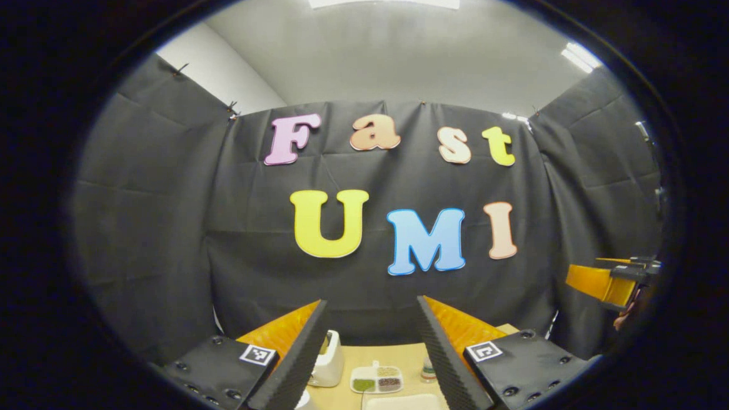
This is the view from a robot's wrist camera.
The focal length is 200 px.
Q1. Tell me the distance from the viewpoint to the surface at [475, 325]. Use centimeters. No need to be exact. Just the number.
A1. 8

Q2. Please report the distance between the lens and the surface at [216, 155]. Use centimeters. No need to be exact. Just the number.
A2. 85

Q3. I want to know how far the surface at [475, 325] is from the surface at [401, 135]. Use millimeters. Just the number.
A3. 931

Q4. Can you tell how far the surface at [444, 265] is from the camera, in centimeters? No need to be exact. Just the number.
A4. 76

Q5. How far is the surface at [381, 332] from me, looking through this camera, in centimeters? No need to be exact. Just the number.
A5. 71

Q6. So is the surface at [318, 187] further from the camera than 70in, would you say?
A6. nope

